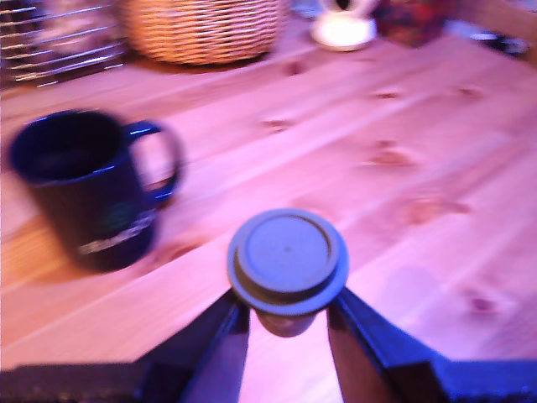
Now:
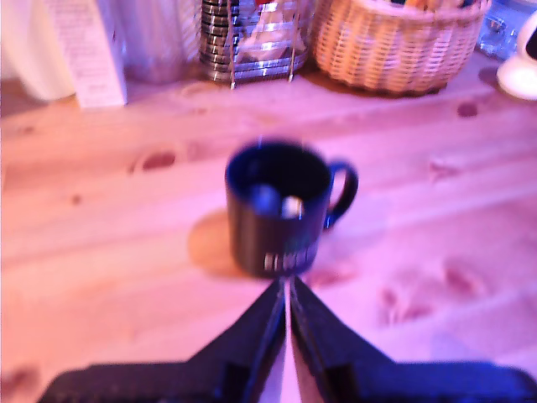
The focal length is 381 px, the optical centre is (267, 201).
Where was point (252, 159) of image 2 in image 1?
[46, 141]
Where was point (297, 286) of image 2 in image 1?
on the gripper
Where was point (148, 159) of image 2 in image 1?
out of view
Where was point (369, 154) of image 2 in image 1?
[207, 124]
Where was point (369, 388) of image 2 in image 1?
on the gripper
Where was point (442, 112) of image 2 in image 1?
[273, 74]
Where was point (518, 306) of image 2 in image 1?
[360, 226]
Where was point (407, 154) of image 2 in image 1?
[244, 117]
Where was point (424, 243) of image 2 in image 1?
[268, 192]
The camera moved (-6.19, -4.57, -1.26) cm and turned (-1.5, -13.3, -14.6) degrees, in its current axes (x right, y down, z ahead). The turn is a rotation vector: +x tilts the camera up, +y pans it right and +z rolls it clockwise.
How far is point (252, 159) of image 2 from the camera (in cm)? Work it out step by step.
In image 1: (46, 141)
Lens distortion: small
Corrected for the turn = (46, 141) rotated by (1.5, 13.3, 14.6) degrees = (171, 98)
Parallax in x = 171 - 252 = -81 px
Pixels from centre = 171 - 267 = -96 px
Depth = (focal length * move right - pixels from centre * move ahead) / parallax = (381 * (-6.19) - (-96) * (-1.26)) / (-81) = (-2358.39 - 120.96) / (-81) = -2479.35 / (-81) = 30.6 cm
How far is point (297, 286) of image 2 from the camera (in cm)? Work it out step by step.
In image 1: it moves with the camera, so can't triangulate
Depth by eye: about 12.2 cm
